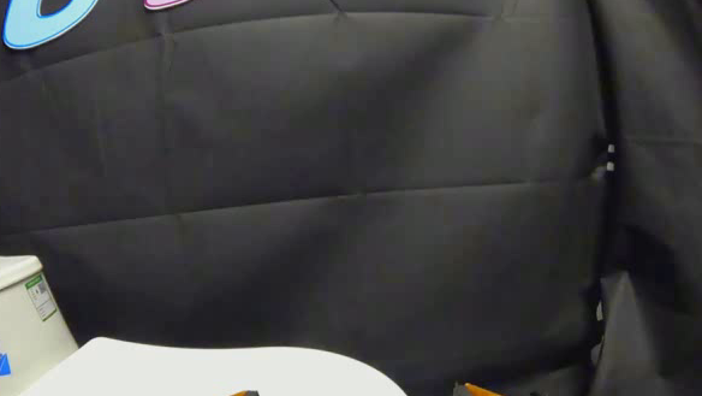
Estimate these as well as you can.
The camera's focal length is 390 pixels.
The spot at pixel x=616, y=282 appears at a camera distance of 73.1 cm.
The distance from the camera to the spot at pixel x=76, y=307 is 62.7 cm.
The distance from the camera to the spot at pixel x=221, y=36 is 64.5 cm.
The depth of the spot at pixel x=237, y=210 is 66.6 cm.
Seen from the camera, the spot at pixel x=322, y=119 lies at a depth of 67.6 cm.
